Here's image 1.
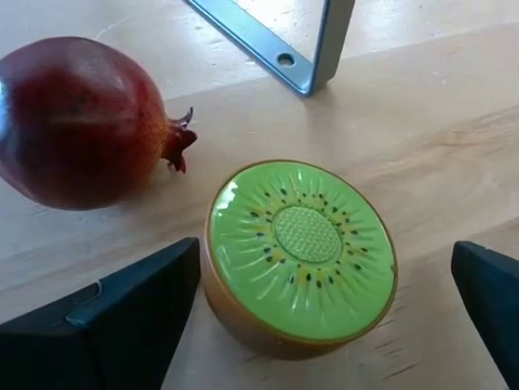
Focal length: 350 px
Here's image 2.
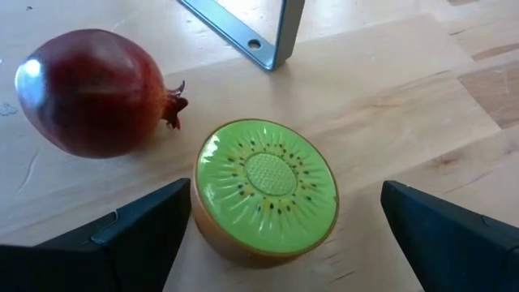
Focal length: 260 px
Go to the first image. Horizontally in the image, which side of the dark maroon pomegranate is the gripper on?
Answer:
right
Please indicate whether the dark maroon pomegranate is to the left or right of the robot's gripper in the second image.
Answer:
left
